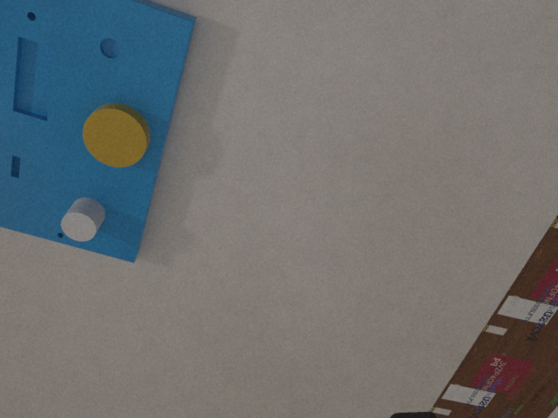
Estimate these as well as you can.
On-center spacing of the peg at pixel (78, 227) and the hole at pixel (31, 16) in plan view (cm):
14.8
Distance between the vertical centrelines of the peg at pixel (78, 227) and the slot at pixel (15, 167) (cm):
6.2
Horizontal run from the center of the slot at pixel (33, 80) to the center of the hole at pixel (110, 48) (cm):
6.1
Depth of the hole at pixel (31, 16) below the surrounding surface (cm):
0.9
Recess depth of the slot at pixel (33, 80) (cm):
0.6
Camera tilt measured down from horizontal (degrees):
59
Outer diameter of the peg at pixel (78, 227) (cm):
2.6
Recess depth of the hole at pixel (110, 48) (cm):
0.4
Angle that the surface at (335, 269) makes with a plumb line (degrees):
90
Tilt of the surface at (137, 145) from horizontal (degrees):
0
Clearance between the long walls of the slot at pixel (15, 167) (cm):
0.6
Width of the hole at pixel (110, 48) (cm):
1.3
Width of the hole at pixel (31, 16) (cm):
0.5
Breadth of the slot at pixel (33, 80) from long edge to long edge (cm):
2.4
